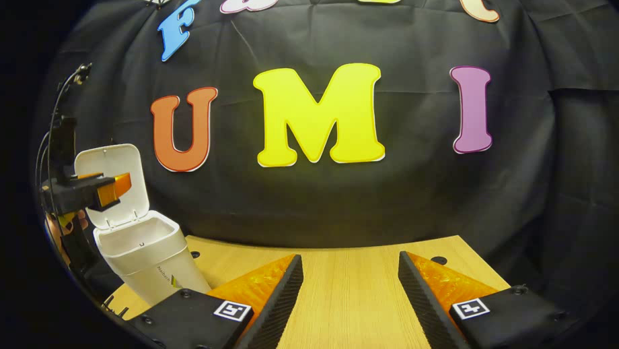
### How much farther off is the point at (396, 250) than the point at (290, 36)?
Roughly 11 centimetres.

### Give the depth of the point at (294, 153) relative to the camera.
Roughly 60 centimetres.

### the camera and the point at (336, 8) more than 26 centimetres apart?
Yep.

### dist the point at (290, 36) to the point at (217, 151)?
Roughly 45 centimetres.

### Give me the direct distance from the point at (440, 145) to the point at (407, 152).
Roughly 11 centimetres.

